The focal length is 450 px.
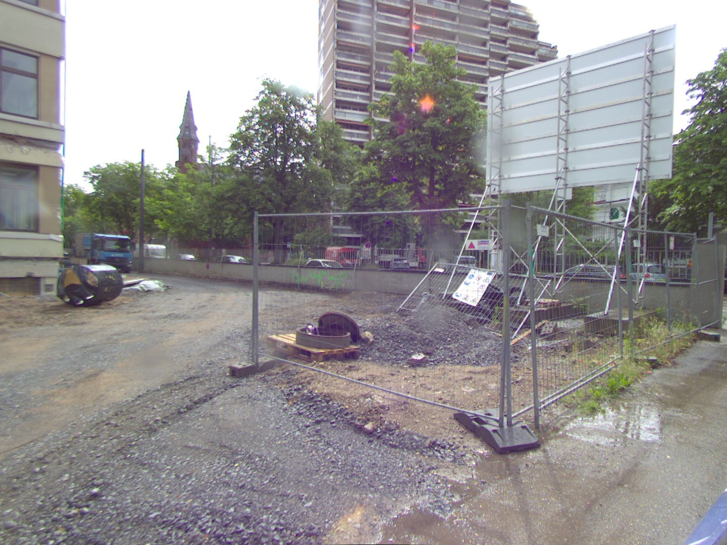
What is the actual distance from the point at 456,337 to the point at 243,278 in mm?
19882

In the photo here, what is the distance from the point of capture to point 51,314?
1112 centimetres

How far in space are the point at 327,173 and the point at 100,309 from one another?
16.6 metres

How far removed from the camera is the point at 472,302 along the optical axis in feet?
36.1

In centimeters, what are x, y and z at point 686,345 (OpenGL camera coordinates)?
(559, -121, -764)

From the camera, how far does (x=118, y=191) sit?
50547mm

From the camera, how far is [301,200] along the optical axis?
27.0 metres

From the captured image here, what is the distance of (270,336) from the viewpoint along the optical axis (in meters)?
8.06

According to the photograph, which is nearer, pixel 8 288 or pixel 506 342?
pixel 506 342

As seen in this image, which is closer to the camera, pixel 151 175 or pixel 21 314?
pixel 21 314

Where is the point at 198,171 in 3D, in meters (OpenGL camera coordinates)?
(-13.78, 8.11, -38.13)

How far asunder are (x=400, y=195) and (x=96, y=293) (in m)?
36.6

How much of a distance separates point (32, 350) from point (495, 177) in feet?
39.0

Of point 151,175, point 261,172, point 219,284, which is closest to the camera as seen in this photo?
point 219,284

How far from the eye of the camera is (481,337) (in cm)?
833

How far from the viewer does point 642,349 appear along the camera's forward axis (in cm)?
680

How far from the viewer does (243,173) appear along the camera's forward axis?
28206 millimetres

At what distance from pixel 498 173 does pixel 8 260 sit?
18114 mm

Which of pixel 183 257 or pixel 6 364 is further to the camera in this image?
pixel 183 257

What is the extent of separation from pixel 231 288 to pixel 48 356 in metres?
14.6

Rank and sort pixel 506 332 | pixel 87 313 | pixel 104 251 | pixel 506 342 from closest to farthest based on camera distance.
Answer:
pixel 506 342, pixel 506 332, pixel 87 313, pixel 104 251

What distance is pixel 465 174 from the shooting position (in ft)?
64.1

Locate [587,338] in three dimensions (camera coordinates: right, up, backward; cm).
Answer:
(426, -119, -842)
